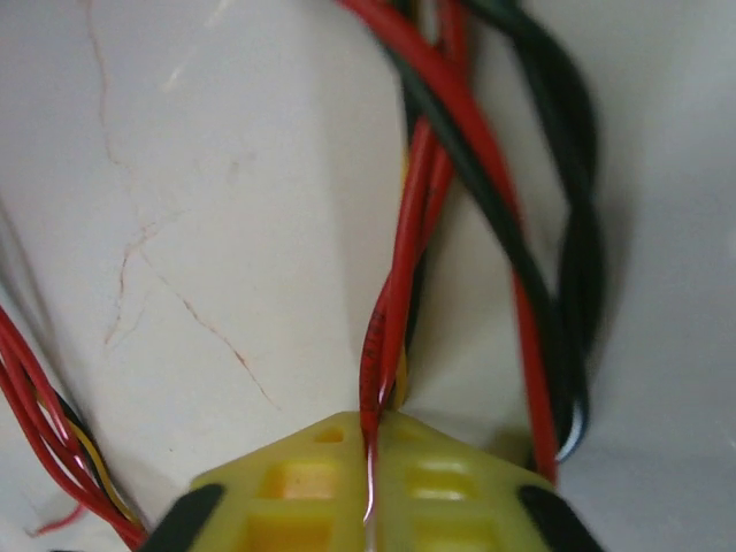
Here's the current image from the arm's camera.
Depth-wise, of the point at (68, 365) and the point at (366, 169), the nearer is the point at (366, 169).
The point at (159, 150) lies at roughly 0.09m from the camera.
Along the camera's viewing axis, the point at (223, 323) is 0.10m out.
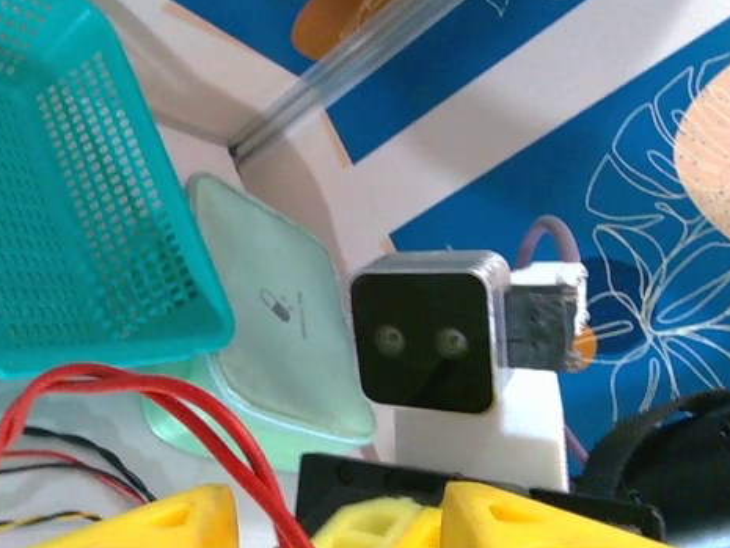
Depth-wise, of the point at (614, 220) and the point at (363, 313), the nearer is the point at (363, 313).
The point at (724, 394) lies at roughly 0.23m from the camera.
Along the camera's viewing axis, the point at (707, 531) is 0.20m out.
